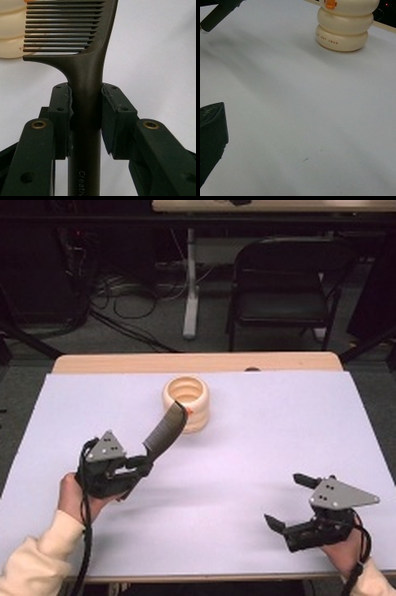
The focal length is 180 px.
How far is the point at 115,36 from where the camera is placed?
282 millimetres

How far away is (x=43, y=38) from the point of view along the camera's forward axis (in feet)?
0.298

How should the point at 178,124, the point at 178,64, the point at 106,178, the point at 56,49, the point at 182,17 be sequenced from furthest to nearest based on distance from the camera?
1. the point at 182,17
2. the point at 178,64
3. the point at 178,124
4. the point at 106,178
5. the point at 56,49

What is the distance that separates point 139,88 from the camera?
0.754ft

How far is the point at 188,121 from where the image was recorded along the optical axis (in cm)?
21.3

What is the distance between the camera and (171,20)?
32.4cm

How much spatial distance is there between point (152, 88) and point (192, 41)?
0.126m

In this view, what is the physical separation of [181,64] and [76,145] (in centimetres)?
22.2

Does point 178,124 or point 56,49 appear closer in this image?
point 56,49

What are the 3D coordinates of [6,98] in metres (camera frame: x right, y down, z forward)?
(-0.106, 0.000, 0.194)

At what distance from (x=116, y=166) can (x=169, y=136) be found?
11.5cm

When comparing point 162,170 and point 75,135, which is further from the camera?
point 75,135

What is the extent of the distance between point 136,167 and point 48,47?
0.232 ft

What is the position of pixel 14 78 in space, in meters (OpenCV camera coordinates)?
(-0.106, -0.024, 0.211)

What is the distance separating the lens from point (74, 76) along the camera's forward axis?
0.093 m

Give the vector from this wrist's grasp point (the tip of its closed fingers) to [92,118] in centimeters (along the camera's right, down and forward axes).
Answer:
(0.3, 0.9, -1.4)

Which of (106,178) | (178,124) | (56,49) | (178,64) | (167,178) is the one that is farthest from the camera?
(178,64)

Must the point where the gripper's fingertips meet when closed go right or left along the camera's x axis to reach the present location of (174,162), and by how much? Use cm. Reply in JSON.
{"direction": "right", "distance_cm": 2.9}

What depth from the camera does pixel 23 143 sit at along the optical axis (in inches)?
2.32

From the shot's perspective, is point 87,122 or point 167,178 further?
point 87,122

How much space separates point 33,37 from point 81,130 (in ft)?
0.183

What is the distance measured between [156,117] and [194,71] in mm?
99

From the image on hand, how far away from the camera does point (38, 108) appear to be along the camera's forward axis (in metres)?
0.193

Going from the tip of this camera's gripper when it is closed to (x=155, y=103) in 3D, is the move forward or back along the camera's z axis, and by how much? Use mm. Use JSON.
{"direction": "forward", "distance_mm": 108}

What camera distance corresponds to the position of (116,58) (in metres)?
0.254

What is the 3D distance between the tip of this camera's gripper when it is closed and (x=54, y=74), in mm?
126

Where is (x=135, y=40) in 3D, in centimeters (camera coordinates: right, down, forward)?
(5.6, -8.8, 28.3)
